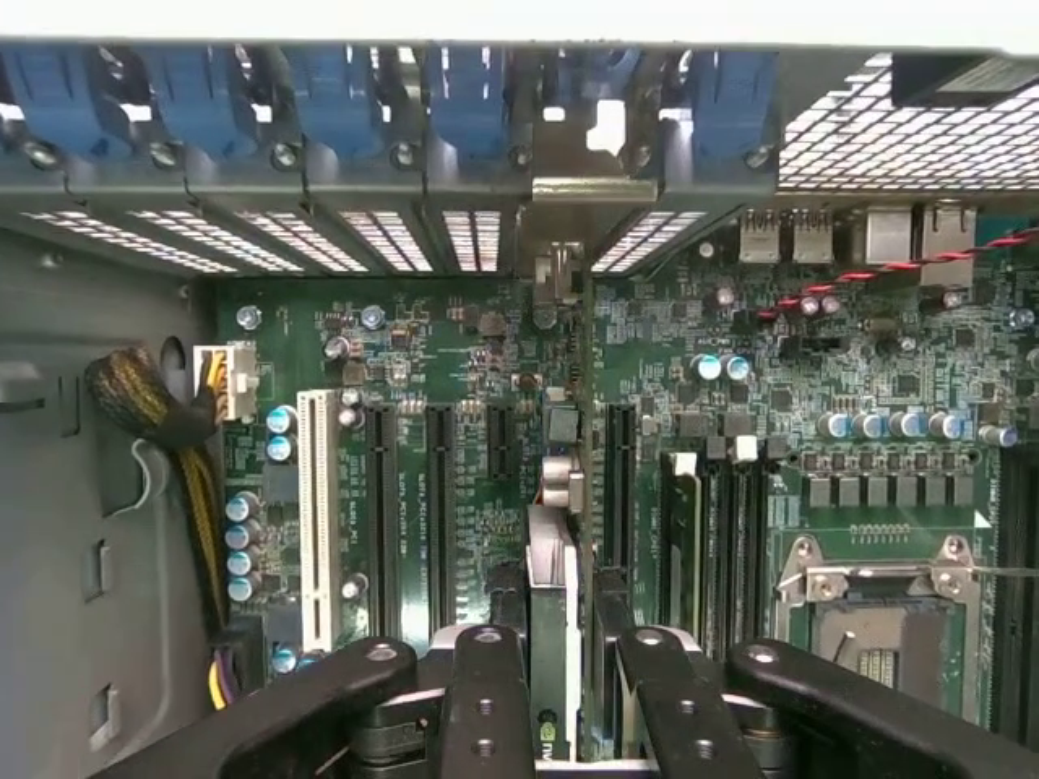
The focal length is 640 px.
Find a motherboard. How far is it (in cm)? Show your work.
Pixel: (796, 471)
Edges: (224, 464), (999, 485)
Size in pixels = sqrt((999 - 224)^2 + (485 - 464)^2) = 775 px
Real size: about 27.4 cm
Distance = focal length * real size / size in pixels = 640 * 27.4 / 775 = 22.6 cm
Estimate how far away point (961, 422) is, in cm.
22.3
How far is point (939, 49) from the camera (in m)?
0.071
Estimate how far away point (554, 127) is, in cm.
10.9
